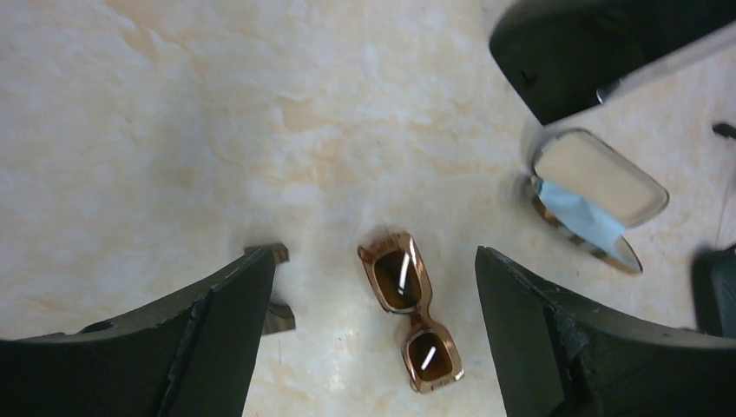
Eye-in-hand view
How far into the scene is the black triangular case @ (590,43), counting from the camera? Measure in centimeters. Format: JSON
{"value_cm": 28.4}
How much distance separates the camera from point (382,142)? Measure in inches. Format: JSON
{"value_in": 12.5}
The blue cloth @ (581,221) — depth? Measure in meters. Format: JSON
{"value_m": 0.342}
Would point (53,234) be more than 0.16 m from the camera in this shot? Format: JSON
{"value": true}
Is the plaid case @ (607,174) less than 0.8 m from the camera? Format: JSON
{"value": true}
